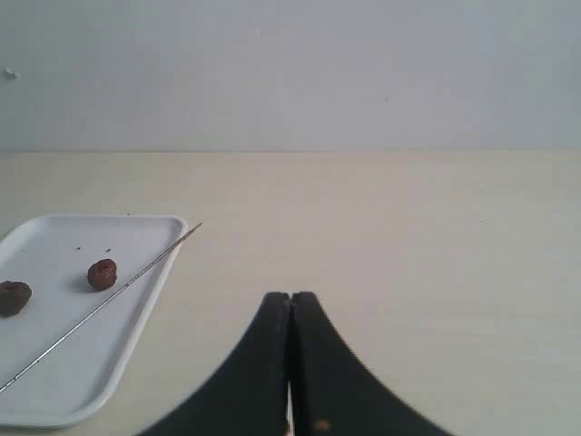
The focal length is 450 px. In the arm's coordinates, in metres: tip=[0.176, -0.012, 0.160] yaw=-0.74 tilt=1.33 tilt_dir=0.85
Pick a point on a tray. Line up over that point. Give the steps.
Tray: at (136, 318)
Where the gripper would land: below the picture
Offset right in the picture ≈ -0.140 m
Offset up in the picture ≈ 0.188 m
Picture right, in the arm's axes = (cos(yaw), sin(yaw)) = (cos(-0.74), sin(-0.74)) = (0.738, -0.674)
Picture up, in the arm's axes = (-sin(yaw), cos(yaw)) = (0.674, 0.738)
Move = offset right × picture right + offset up × picture up = -0.140 × (0.738, -0.674) + 0.188 × (0.674, 0.738) = (0.023, 0.233) m
Target = tip + move = (0.176, -0.012) + (0.023, 0.233) = (0.199, 0.221) m
Length of the move = √(0.023² + 0.233²) = 0.234 m
Lined up before moving (within 0.02 m)? 0.234 ≥ 0.02, so no
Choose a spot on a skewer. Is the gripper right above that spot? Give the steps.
Skewer: at (100, 306)
Where the gripper would land: below the picture
Offset right in the picture ≈ -0.178 m
Offset up in the picture ≈ 0.203 m
Picture right, in the arm's axes = (cos(yaw), sin(yaw)) = (cos(-0.74), sin(-0.74)) = (0.738, -0.674)
Picture up, in the arm's axes = (-sin(yaw), cos(yaw)) = (0.674, 0.738)
Move = offset right × picture right + offset up × picture up = -0.178 × (0.738, -0.674) + 0.203 × (0.674, 0.738) = (0.005, 0.270) m
Target = tip + move = (0.176, -0.012) + (0.005, 0.270) = (0.181, 0.258) m
Length of the move = √(0.005² + 0.270²) = 0.270 m
Lined up (within 0.02 m)? 0.270 ≥ 0.02, so no
